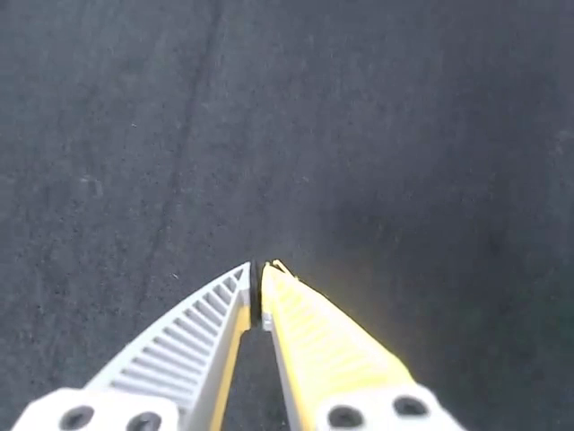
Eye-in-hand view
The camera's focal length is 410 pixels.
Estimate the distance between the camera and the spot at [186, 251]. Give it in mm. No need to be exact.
About 181 millimetres.
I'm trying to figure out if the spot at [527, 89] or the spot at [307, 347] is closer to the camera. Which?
The spot at [307, 347].
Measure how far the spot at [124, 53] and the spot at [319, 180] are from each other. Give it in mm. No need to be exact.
About 101 millimetres.
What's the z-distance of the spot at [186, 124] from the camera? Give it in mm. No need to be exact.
About 180 millimetres.
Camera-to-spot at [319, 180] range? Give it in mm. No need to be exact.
About 184 millimetres.
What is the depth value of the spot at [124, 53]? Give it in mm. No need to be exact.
About 177 millimetres.
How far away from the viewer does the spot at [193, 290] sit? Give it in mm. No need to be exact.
About 182 millimetres.
